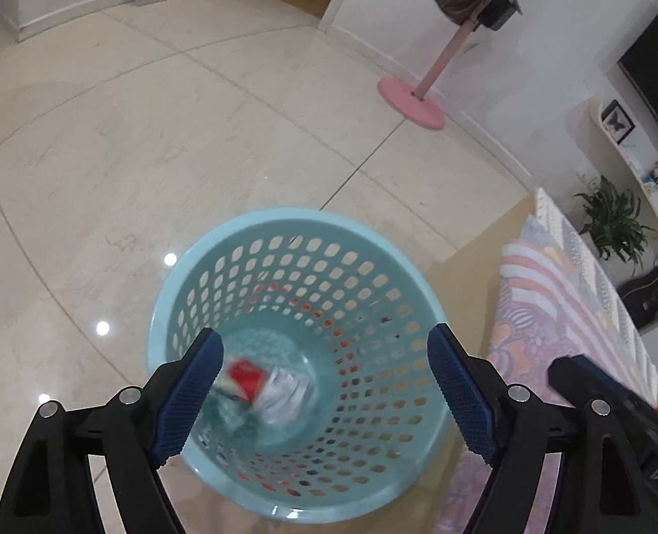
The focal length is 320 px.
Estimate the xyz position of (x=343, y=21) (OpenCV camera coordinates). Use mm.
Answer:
(85, -1330, 1344)

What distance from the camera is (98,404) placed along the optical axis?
1.249ft

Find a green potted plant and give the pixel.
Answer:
[613,217]

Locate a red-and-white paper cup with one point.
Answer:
(264, 386)

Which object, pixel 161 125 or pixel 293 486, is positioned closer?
pixel 293 486

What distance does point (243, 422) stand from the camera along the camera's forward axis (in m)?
0.41

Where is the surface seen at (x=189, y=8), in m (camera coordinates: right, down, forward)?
(-0.704, -1.284, 1.070)

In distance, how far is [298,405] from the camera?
437mm

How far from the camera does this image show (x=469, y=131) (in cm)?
145.7

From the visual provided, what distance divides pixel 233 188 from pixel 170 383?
672mm

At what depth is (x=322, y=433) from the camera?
0.39 m

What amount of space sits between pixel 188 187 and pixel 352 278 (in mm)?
481

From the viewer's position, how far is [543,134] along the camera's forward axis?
1.25 metres

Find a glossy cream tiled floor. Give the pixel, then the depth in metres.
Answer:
(172,140), 0.679 metres

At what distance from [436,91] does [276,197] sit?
3.996ft

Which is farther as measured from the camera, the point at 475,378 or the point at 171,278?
the point at 171,278

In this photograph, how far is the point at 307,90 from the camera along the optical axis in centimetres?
102.2

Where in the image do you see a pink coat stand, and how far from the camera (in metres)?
(434, 79), 1.184 metres

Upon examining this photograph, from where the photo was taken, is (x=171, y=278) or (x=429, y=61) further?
(x=429, y=61)

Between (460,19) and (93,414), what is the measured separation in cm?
144.7

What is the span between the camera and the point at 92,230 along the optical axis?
0.50m
